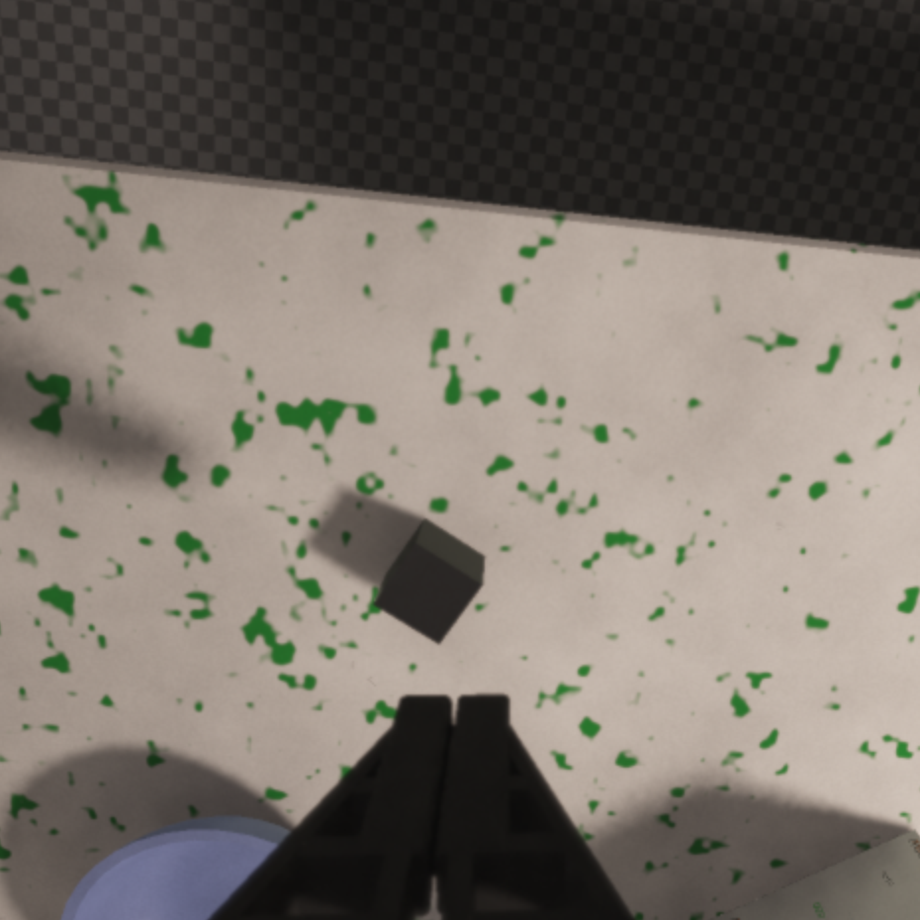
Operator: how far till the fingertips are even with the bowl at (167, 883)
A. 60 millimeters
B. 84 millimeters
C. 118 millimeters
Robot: A
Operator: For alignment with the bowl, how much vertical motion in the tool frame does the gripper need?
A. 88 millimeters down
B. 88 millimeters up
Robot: A
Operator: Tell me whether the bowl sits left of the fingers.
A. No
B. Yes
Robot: B
